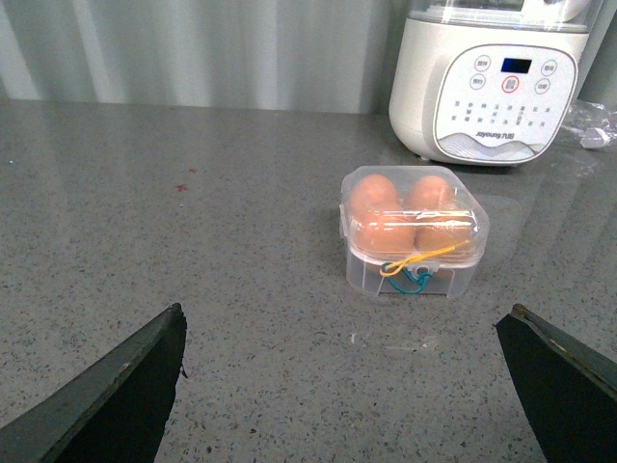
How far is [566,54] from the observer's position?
0.41 meters

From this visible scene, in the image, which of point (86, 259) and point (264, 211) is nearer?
point (86, 259)

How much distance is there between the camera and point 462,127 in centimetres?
45.2

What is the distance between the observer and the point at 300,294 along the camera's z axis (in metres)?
0.28

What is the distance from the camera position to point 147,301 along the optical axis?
0.876 ft

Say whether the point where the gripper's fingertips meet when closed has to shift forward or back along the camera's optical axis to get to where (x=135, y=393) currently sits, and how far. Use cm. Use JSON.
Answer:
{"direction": "back", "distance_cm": 2.7}

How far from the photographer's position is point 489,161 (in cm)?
47.3

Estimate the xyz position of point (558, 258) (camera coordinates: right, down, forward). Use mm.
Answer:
(223, 18, 340)

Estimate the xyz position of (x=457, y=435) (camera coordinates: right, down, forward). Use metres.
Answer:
(0.076, 0.101, 0.195)

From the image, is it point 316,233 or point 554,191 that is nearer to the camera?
point 316,233

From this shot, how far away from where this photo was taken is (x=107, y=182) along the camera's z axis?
0.42 m

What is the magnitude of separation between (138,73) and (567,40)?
2.096 feet

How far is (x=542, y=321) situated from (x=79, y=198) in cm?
42.1

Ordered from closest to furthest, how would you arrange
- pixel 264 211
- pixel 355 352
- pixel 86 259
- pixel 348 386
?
1. pixel 348 386
2. pixel 355 352
3. pixel 86 259
4. pixel 264 211

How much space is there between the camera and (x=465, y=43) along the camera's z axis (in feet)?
1.37

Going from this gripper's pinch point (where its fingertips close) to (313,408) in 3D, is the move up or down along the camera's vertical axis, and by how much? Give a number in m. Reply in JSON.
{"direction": "down", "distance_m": 0.070}

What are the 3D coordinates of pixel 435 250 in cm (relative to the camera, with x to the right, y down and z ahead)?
(8.8, 0.9, 26.5)

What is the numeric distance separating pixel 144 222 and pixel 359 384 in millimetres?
247

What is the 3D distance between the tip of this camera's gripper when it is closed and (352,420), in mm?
124

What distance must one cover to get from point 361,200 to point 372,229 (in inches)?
1.16

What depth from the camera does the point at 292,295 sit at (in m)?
0.28

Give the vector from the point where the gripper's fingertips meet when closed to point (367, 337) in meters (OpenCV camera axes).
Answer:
(0.030, 0.043, 0.147)

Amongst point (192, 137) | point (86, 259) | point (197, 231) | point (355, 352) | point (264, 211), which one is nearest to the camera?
point (355, 352)

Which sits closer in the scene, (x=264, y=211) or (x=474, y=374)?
(x=474, y=374)

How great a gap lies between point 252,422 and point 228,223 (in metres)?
0.20

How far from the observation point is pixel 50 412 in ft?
0.21

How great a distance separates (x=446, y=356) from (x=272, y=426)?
0.12 m
